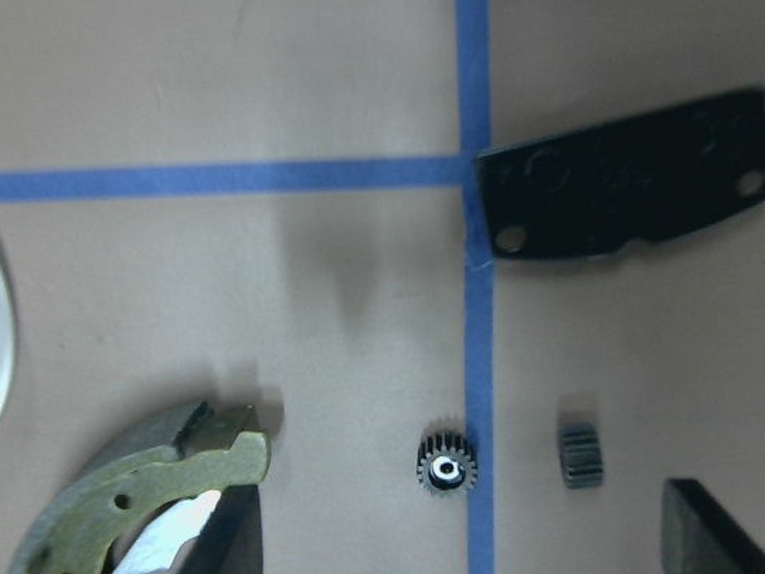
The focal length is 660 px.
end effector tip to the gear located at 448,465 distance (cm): 7.7
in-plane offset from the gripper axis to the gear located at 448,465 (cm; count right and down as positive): 0.2, 2.5
